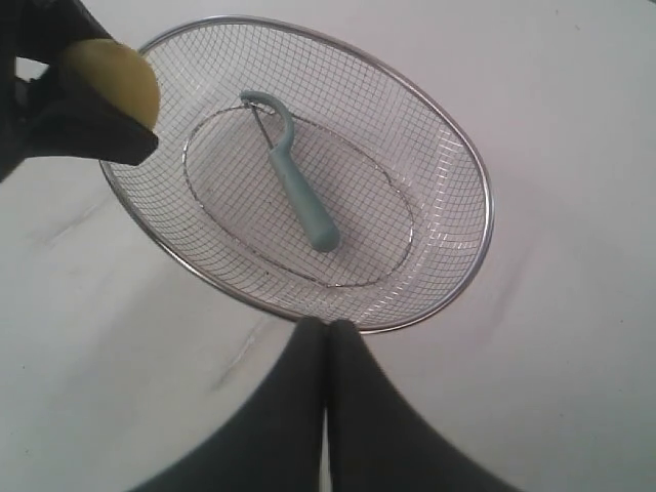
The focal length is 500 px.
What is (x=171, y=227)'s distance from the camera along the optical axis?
1.344ft

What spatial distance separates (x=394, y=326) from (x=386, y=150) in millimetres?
168

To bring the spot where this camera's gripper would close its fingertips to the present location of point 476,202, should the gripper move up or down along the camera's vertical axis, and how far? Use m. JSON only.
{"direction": "up", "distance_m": 0.049}

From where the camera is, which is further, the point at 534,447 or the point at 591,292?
the point at 591,292

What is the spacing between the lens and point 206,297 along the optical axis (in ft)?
1.30

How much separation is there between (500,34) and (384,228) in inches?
9.00

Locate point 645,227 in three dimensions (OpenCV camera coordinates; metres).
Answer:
(0.259, 0.001, 0.413)

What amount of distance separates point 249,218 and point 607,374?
295 mm

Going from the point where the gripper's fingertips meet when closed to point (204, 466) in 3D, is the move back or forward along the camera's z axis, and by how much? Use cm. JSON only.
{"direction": "back", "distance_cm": 5.6}

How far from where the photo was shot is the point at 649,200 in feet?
1.38

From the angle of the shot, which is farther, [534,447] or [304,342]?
[534,447]

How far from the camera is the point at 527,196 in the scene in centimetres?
42.4

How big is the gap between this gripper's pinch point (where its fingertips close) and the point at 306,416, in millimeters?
43

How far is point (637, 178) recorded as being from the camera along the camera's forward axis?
428 mm

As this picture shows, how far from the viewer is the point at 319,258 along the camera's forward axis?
0.40 metres

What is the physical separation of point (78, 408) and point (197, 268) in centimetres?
14.4

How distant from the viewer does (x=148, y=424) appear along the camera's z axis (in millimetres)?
364

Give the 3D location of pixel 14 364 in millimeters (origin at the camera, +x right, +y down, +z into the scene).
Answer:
(-233, 104, 381)

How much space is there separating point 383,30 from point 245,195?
0.21 metres

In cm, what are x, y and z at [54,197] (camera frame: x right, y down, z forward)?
(-22.8, -2.4, 43.0)

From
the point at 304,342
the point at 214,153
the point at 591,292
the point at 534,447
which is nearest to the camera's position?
the point at 304,342

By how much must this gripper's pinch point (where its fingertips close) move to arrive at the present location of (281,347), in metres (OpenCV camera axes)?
(-0.033, 0.060, 0.262)

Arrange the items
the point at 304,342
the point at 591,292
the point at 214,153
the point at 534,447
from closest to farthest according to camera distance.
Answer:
the point at 304,342 → the point at 534,447 → the point at 591,292 → the point at 214,153

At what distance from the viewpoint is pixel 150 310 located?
1.292ft

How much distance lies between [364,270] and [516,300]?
0.391 ft

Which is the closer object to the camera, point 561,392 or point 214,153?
point 561,392

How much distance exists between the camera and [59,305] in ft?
1.30
